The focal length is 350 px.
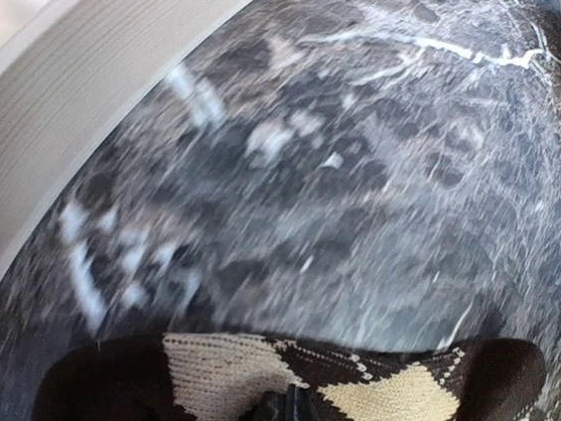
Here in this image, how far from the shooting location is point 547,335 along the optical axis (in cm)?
12.8

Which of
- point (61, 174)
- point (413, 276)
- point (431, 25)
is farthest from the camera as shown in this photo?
point (431, 25)

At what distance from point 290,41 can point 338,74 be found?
0.072 feet

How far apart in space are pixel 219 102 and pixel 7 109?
75 mm

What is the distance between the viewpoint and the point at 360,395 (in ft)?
0.315

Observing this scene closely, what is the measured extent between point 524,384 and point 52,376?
0.562 feet

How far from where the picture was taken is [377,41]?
130 mm

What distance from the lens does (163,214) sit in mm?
98

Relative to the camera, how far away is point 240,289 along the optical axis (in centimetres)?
10.0

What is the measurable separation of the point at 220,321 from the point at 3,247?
0.067m

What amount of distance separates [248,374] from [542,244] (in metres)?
0.148

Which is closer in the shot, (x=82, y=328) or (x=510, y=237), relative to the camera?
(x=82, y=328)

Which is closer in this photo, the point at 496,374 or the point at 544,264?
the point at 496,374

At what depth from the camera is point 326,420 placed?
3.62 inches

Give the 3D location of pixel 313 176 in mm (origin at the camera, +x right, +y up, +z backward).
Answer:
(11, 11, -112)

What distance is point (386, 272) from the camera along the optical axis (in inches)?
4.40

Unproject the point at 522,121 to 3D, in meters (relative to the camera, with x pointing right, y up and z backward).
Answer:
(0.126, 0.047, -0.146)

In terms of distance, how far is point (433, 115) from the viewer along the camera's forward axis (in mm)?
129

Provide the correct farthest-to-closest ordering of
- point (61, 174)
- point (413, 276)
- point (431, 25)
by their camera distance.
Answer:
point (431, 25) → point (413, 276) → point (61, 174)

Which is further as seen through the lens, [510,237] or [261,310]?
[510,237]

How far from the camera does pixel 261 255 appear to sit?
0.103m

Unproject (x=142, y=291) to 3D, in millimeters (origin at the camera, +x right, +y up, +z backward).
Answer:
(-40, -23, -93)

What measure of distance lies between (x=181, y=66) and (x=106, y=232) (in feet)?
0.196
